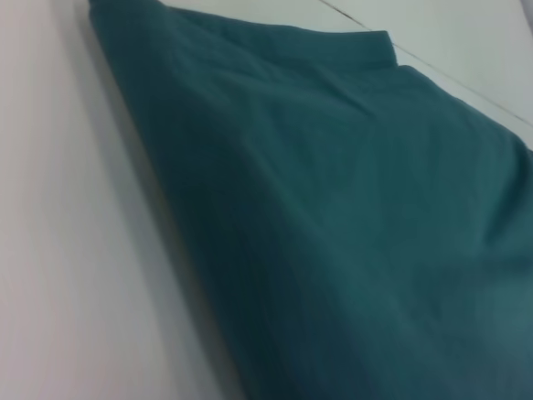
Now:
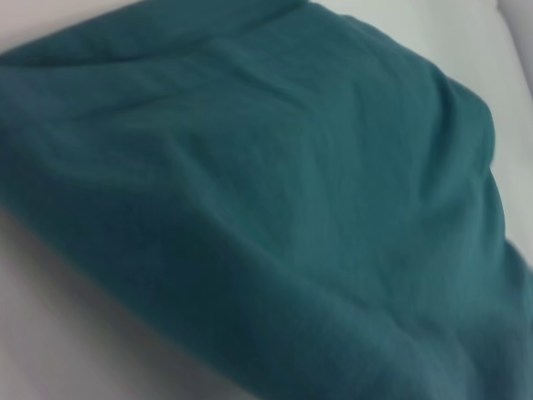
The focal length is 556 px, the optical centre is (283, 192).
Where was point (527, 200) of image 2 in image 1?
out of view
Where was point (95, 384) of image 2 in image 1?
out of view
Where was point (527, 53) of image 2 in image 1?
out of view
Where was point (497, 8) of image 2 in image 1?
out of view
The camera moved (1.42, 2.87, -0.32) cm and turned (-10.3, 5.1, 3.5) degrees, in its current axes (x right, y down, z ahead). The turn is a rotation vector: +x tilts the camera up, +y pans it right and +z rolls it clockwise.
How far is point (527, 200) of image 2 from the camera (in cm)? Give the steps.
In image 1: out of view, so can't triangulate
Estimated depth ≈ 55.7 cm
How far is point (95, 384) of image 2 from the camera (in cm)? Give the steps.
In image 1: out of view, so can't triangulate
Estimated depth ≈ 17.7 cm
